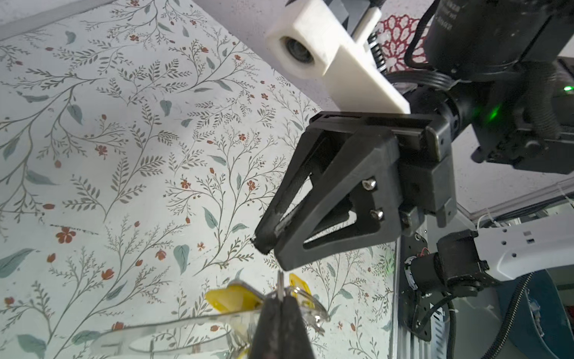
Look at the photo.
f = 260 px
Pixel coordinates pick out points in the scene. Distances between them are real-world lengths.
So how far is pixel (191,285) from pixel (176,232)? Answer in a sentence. The segment joining pixel (191,285) and pixel (176,232) has a length of 6.5 centimetres.
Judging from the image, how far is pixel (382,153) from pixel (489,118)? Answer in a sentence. The segment joining pixel (382,153) and pixel (489,118) has a length of 11.6 centimetres.
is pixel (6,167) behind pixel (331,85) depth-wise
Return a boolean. true
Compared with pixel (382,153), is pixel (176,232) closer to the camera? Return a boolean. false
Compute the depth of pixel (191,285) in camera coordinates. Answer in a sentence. The distance from the camera to pixel (191,285) comes out to 32.2 centimetres.
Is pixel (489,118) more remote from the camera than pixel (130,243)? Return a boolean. false
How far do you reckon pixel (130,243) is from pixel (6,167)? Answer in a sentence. In the real scene, pixel (130,243) and pixel (6,167) are separated by 15.3 centimetres, point to point.
